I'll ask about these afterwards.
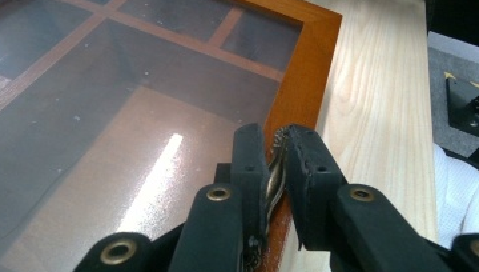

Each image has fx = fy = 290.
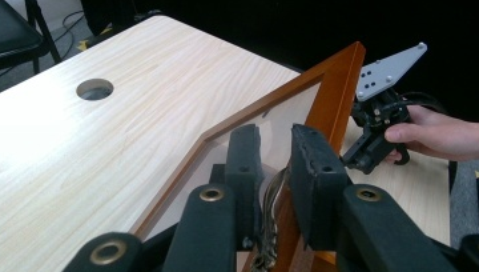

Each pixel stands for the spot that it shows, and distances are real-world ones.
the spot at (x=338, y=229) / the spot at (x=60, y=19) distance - 1.91 metres.
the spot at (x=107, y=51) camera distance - 0.49 metres.
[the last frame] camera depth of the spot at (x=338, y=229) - 0.07 metres.
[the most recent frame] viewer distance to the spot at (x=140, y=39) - 0.53 metres.
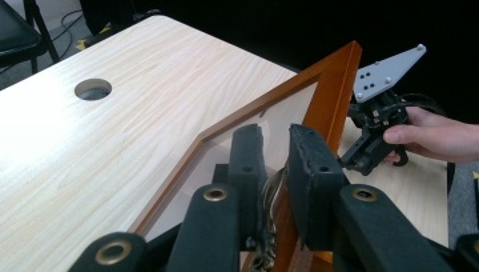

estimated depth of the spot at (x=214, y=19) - 1.00 metres.
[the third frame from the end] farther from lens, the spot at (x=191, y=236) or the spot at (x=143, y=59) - The spot at (x=143, y=59).
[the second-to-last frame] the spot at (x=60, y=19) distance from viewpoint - 1.57 metres.
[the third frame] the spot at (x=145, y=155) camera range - 0.37 metres.
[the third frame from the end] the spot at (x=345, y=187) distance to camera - 0.07 metres.
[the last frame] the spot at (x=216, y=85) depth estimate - 0.48 metres.
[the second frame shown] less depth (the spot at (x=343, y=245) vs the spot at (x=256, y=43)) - The spot at (x=343, y=245).
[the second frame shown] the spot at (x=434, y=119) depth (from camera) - 0.35 metres.
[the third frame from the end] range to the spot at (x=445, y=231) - 0.26 metres.
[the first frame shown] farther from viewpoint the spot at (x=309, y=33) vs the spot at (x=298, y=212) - The spot at (x=309, y=33).
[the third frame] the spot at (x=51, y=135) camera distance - 0.36 metres.
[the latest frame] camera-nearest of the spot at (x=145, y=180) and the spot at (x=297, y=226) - The spot at (x=297, y=226).
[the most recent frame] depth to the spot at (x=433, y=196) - 0.40 metres.
